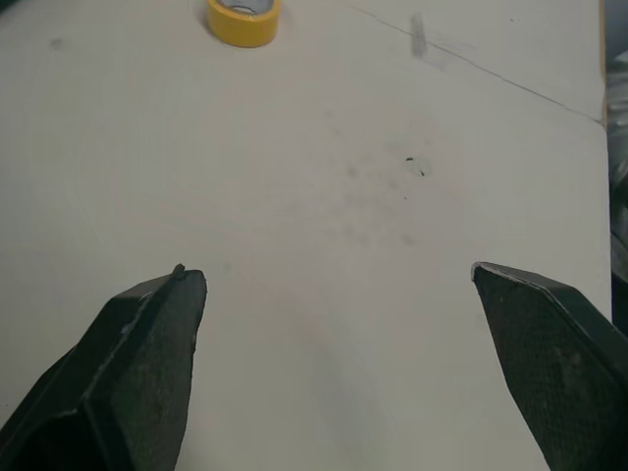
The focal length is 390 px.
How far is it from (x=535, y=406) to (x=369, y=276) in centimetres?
10.7

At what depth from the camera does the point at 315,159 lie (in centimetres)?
20.3

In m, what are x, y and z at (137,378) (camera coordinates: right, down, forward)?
(-0.028, 0.022, 0.060)

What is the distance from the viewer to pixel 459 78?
0.861 feet

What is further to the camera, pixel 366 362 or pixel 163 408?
pixel 366 362

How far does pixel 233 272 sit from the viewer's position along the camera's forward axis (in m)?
0.162

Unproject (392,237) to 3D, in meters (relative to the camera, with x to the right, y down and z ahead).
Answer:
(0.038, 0.000, 0.191)

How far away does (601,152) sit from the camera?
0.852ft

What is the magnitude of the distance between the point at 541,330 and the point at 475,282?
30 millimetres

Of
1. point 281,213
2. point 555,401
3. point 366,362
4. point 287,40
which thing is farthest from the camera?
point 287,40

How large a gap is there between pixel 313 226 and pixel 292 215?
1.1cm

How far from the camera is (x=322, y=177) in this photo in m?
0.199

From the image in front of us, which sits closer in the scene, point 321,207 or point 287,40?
point 321,207

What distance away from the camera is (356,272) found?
0.177 m

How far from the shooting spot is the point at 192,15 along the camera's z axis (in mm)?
233

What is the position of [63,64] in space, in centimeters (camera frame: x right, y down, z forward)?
(-12.8, -8.8, 19.4)

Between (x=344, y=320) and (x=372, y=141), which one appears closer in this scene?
(x=344, y=320)

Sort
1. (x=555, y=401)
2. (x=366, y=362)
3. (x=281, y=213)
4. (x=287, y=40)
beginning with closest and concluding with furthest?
(x=555, y=401), (x=366, y=362), (x=281, y=213), (x=287, y=40)

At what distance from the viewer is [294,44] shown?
0.790 ft

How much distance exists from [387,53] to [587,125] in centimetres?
15.3

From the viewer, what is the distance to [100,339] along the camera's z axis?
2.40 inches

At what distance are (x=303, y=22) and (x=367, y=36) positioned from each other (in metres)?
0.045

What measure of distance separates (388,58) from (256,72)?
3.62 inches
